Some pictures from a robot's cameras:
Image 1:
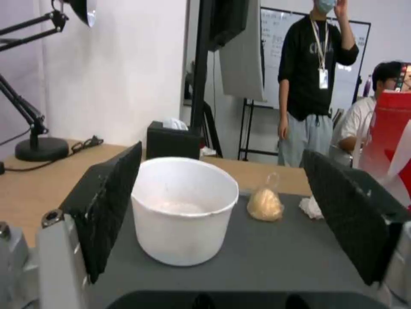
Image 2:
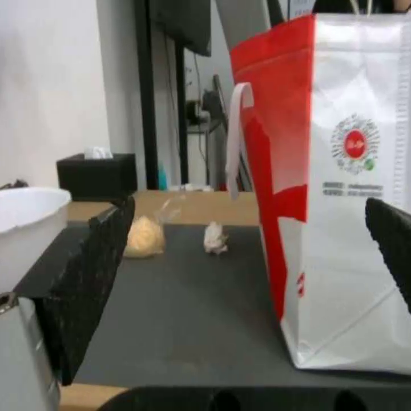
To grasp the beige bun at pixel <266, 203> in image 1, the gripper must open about 3.5 inches.
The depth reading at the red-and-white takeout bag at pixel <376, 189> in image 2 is 10.7 inches.
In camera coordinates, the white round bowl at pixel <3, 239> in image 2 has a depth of 15.7 inches.
